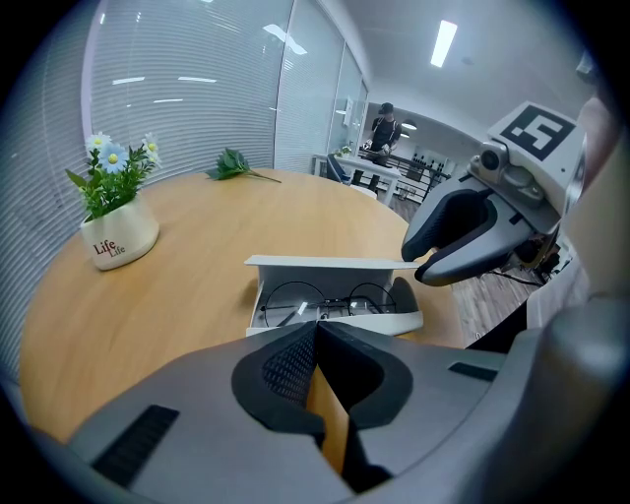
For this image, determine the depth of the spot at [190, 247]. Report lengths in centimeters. Roughly 18.4 cm from the viewpoint.
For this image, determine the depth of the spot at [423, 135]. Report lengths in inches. About 133.8 in.
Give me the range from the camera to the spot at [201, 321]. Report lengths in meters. Looks like 0.114 m.
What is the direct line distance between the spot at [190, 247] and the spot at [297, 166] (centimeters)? Somewhere around 159.2 cm.
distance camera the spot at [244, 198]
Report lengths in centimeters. Approximately 34.3 cm.
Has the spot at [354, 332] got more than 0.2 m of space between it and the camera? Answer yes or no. no
